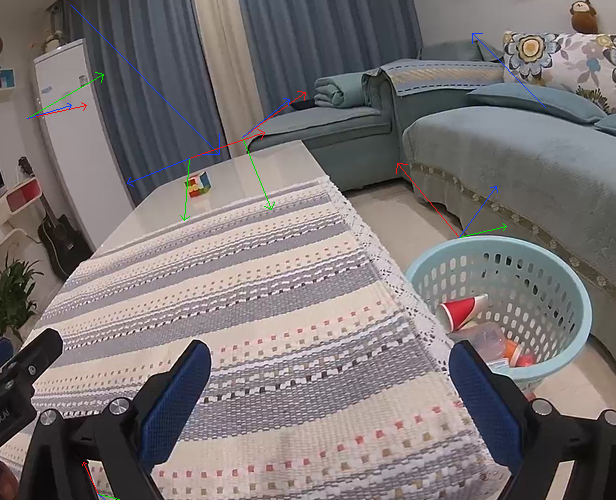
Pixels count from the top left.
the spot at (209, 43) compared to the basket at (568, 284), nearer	The basket at (568, 284)
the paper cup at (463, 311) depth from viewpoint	41.2 cm
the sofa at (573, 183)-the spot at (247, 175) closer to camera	The sofa at (573, 183)
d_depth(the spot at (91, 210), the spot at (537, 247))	140.9 cm
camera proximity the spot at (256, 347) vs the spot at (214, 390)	The spot at (214, 390)
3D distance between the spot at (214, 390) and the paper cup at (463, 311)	37.8 cm
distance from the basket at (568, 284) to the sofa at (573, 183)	31.2 cm
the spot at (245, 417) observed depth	19.4 cm
